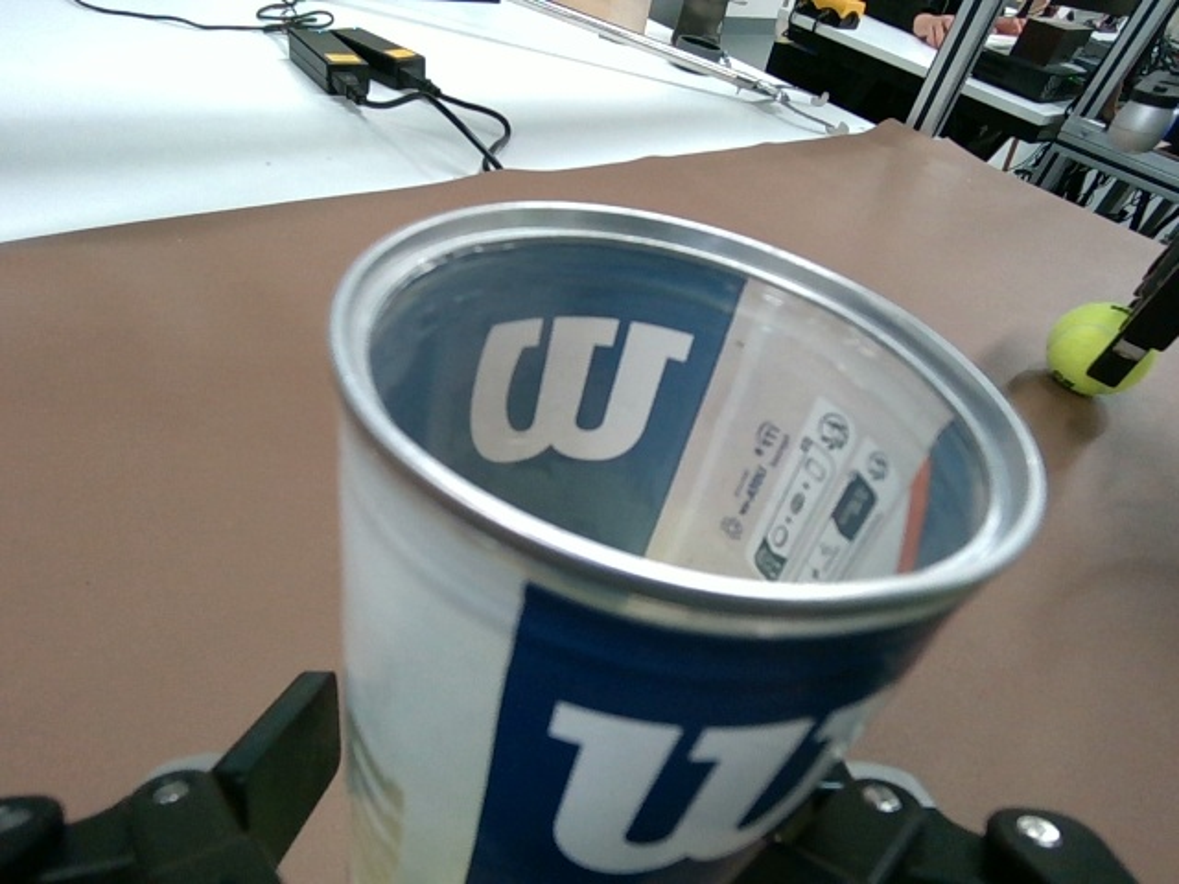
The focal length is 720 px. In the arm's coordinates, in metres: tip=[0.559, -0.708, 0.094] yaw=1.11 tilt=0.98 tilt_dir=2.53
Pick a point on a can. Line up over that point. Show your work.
Can: at (665, 571)
Going straight down, the gripper lands at: (503, 868)
Error right in the picture ≈ -0.004 m
Error up in the picture ≈ -0.039 m, ignoring height (the point only appears above the landing spot because of the viewpoint)
Picture right, in the arm's axes = (cos(yaw), sin(yaw)) = (cos(1.11), sin(1.11)) = (0.445, 0.896)
Picture up, in the arm's axes = (-sin(yaw), cos(yaw)) = (-0.896, 0.445)
Move = error right × picture right + error up × picture up = -0.004 × (0.445, 0.896) + (-0.039) × (-0.896, 0.445) = (0.033, -0.021) m
Target = tip + move = (0.559, -0.708) + (0.033, -0.021) = (0.592, -0.729) m
Distance to move = √(0.033² + (-0.021)²) = 0.039 m
Lined up before the move (within 0.02 m)? 0.039 ≥ 0.02, so no
